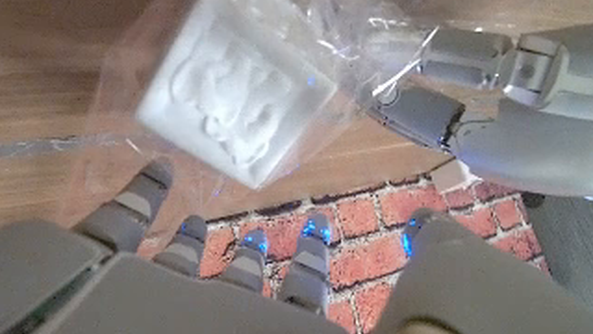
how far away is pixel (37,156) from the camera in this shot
approximately 10.0 inches
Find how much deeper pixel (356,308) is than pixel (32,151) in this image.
approximately 15.7 inches
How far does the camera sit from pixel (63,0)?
approximately 6.2 inches
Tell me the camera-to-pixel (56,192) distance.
approximately 12.1 inches
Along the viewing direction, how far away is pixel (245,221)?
approximately 23.3 inches
